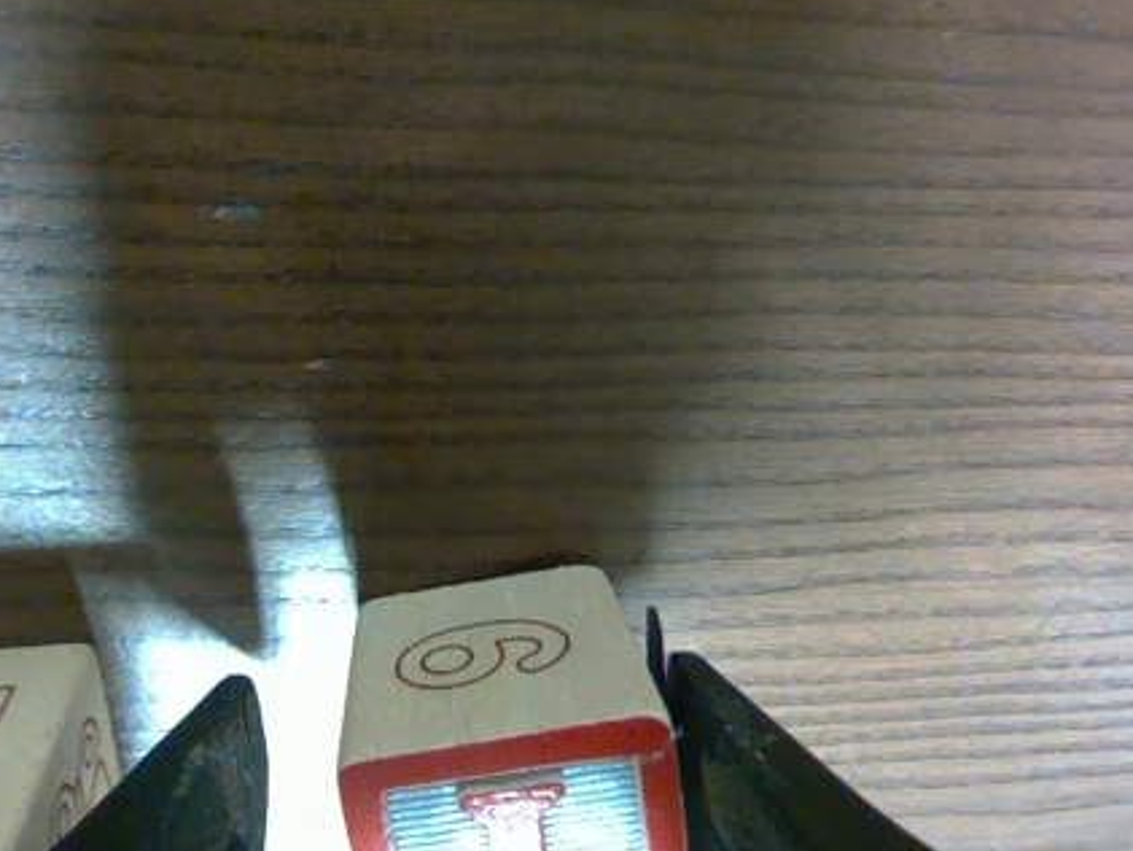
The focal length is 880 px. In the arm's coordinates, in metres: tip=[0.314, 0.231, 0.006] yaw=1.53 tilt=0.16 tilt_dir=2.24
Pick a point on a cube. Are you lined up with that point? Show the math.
Cube: pixel (509, 768)
Where the gripper would land: (442, 748)
Error right in the image ≈ 0.005 m
Error up in the image ≈ 0.008 m (as if seen from straight overhead; perspective puts the point's pixel below the landing spot)
Image right, in the arm's axes = (cos(yaw), sin(yaw)) = (cos(1.53), sin(1.53)) = (0.041, 0.999)
Image up, in the arm's axes = (-sin(yaw), cos(yaw)) = (-0.999, 0.041)
Move = error right × image right + error up × image up = 0.005 × (0.041, 0.999) + 0.008 × (-0.999, 0.041) = (-0.008, 0.005) m
Goal = tip + move = (0.314, 0.231) + (-0.008, 0.005) = (0.306, 0.236) m
Length of the move = √((-0.008)² + 0.005²) = 0.009 m
Lined up (within 0.02 m)? 0.009 < 0.02, so yes
